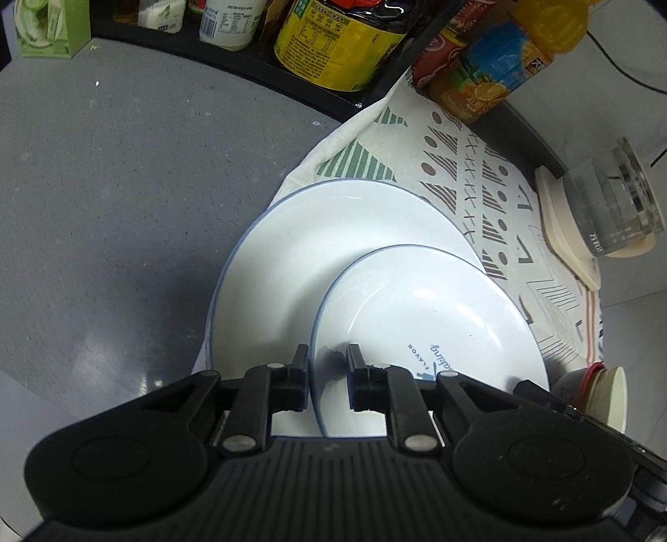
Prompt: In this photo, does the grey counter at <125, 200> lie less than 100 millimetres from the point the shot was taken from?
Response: Nope.

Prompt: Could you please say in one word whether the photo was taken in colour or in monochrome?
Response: Colour

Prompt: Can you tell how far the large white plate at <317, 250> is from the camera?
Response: 171 millimetres.

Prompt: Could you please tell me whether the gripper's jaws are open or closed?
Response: Slightly open

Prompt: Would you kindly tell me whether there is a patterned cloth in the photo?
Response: Yes, there is a patterned cloth in the photo.

